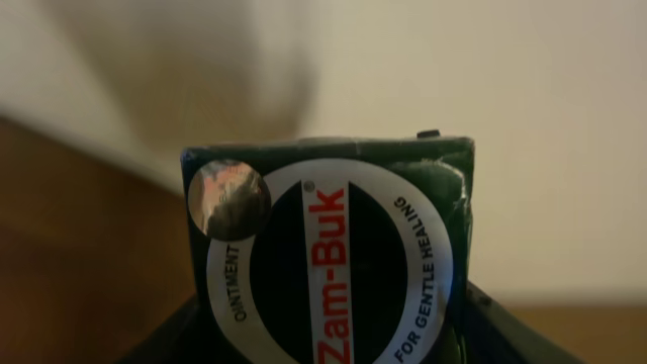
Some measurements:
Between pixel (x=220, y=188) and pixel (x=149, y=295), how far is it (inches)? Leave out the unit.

8.1

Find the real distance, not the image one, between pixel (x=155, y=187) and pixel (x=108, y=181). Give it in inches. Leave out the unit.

1.3

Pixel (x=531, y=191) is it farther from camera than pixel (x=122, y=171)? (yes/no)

yes

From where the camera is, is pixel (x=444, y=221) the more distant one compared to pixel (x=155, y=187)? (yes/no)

no

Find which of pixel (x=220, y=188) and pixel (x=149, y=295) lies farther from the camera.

pixel (x=149, y=295)

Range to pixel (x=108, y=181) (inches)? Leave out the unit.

8.8

